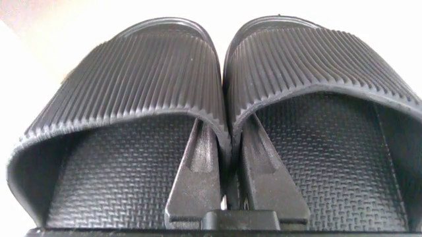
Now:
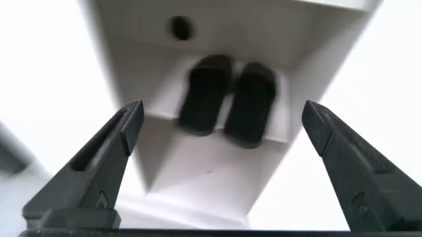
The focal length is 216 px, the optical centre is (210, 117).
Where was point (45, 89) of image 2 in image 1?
out of view
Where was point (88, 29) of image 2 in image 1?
out of view
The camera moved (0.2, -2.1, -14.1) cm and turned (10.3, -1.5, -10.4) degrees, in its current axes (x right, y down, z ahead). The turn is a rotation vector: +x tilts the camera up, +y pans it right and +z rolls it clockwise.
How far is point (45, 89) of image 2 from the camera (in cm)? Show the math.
In image 1: out of view, so can't triangulate
Depth ≈ 32.0 cm
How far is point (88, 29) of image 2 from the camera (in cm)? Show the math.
In image 1: out of view, so can't triangulate
Depth ≈ 24.2 cm
